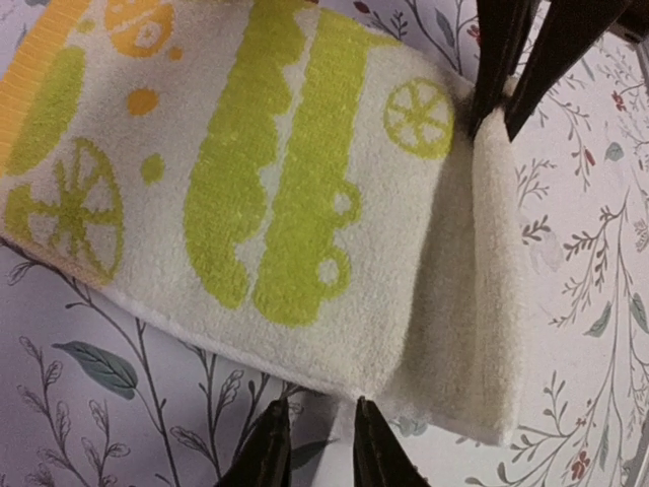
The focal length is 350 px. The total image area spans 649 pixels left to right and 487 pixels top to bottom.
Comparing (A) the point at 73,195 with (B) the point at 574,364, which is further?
(B) the point at 574,364

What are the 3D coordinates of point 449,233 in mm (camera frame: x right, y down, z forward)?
(43, -2, 112)

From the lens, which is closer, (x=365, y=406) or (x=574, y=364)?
(x=365, y=406)

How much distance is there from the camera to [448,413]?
9.3 cm

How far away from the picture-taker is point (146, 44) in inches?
4.21

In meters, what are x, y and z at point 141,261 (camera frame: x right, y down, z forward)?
(-0.053, 0.007, 0.093)

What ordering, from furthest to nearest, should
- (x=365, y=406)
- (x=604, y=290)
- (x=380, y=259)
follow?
(x=604, y=290)
(x=380, y=259)
(x=365, y=406)

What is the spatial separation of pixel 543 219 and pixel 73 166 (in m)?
0.19

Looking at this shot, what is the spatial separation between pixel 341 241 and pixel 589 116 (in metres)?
0.18

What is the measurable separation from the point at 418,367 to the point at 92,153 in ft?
0.42

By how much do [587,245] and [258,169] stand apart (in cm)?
15.8

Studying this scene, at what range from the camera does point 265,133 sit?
4.15 inches

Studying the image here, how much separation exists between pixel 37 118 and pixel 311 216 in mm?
111

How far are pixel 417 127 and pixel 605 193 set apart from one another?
13.1 centimetres

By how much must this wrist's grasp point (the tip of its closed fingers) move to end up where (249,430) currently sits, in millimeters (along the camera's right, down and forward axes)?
(-24, 11, 6)

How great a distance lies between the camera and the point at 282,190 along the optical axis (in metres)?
0.10

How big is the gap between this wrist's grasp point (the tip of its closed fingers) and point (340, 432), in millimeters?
19

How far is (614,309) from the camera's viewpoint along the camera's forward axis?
13.5 cm

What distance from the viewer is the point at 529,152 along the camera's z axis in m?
0.14

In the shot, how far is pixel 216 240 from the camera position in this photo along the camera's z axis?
3.80 inches

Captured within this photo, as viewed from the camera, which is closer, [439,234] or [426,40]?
[439,234]

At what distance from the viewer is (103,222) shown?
93mm

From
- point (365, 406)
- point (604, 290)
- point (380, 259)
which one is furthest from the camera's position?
point (604, 290)

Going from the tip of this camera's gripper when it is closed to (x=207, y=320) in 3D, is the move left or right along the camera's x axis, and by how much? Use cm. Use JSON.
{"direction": "left", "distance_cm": 3.3}

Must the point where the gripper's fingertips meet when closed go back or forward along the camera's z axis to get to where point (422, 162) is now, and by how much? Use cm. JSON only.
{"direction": "forward", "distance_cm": 2.1}

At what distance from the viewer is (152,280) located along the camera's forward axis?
9.2cm

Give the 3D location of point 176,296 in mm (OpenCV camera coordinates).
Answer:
(-42, 17, 93)
